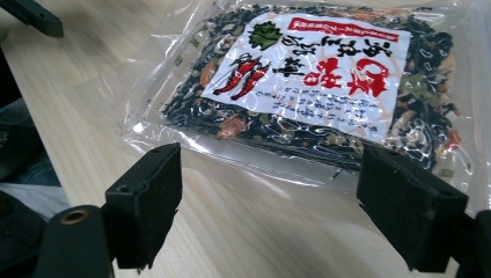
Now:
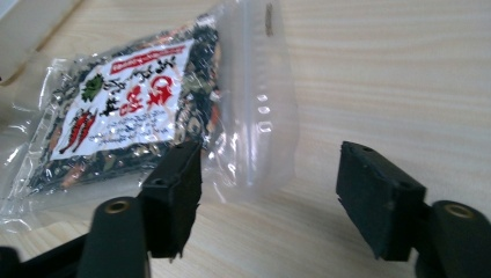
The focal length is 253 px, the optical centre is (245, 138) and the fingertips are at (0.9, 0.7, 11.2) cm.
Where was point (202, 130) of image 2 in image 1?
[428, 150]
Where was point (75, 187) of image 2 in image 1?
[235, 143]
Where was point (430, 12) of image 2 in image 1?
out of view
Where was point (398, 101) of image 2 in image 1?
out of view
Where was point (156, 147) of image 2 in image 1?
[361, 145]
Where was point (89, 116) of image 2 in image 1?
[258, 66]
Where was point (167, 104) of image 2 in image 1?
[380, 99]
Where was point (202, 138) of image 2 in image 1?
[426, 160]
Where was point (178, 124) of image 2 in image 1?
[393, 129]
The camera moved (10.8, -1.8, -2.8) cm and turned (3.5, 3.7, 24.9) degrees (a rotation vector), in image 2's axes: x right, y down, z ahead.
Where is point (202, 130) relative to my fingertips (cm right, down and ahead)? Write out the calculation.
Same point in image 1: (428, 150)
Lens distortion: small
With the camera's turn undone = (428, 150) rotated by (-3.5, -3.7, -24.9) degrees = (396, 93)
Disparity in x = 396 − 202 = 194 px
Pixels from centre = 396 − 245 = 151 px
Depth = (focal length × move right − pixels from centre × move ahead) ÷ disparity = (253 × 10.8 − 151 × (-2.8)) ÷ 194 = (2732.4 − (-422.8)) ÷ 194 = 3155.2 ÷ 194 = 16.3 cm
Right of the camera = (x − centre x) × depth ÷ focal length = (202 − 245) × 16.3 ÷ 253 = -2.8 cm
Down from the camera = (y − centre y) × depth ÷ focal length = (130 − 138) × 16.3 ÷ 253 = -0.5 cm
From the fingertips = (right, down, depth) − fingertips = (-2.8, -0.5, 16.3) − (0.9, 0.7, 11.2) = (-3.7, -1.2, 5.1) cm
Between the fingers? no
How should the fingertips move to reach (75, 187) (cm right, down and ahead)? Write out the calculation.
Same point in image 1: (235, 143)
Lens distortion: small
With the camera's turn undone = (235, 143) rotated by (-3.5, -3.7, -24.9) degrees = (225, 165)
Disparity in x = 225 − 75 = 150 px
Pixels from centre = 225 − 245 = -20 px
Depth = (focal length × move right − pixels from centre × move ahead) ÷ disparity = (253 × 10.8 − (-20) × (-2.8)) ÷ 150 = (2732.4 − 56) ÷ 150 = 2676.4 ÷ 150 = 17.8 cm
Right of the camera = (x − centre x) × depth ÷ focal length = (75 − 245) × 17.8 ÷ 253 = -12.0 cm
Down from the camera = (y − centre y) × depth ÷ focal length = (187 − 138) × 17.8 ÷ 253 = 3.4 cm
From the fingertips = (right, down, depth) − fingertips = (-12.0, 3.4, 17.8) − (0.9, 0.7, 11.2) = (-12.9, 2.7, 6.6) cm
Between the fingers? no
